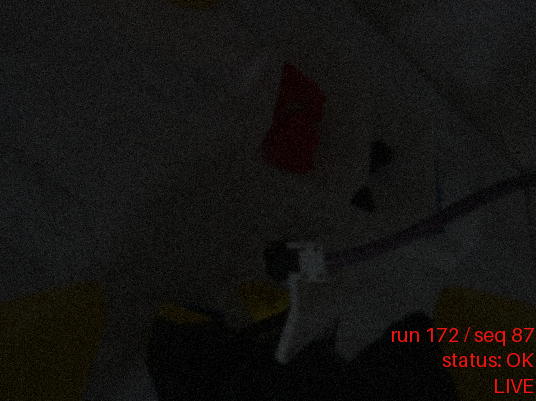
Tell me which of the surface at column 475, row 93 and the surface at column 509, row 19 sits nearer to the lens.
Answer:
the surface at column 509, row 19
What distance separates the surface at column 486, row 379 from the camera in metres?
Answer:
0.074 metres
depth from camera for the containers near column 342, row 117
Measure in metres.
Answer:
0.375 metres
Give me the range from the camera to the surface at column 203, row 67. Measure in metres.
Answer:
0.356 metres
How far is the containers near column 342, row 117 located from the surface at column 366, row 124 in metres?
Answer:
0.030 metres
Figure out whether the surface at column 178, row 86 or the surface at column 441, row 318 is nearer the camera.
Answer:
the surface at column 441, row 318
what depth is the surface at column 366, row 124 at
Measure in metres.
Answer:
0.359 metres
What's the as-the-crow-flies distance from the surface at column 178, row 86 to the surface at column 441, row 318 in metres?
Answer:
0.316 metres
